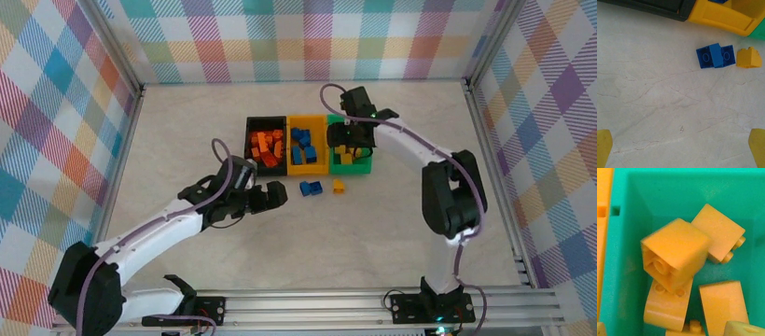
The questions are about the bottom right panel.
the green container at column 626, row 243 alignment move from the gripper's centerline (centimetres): 2.4 to the left; 3.1 up
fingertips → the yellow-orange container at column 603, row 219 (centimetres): 7.6
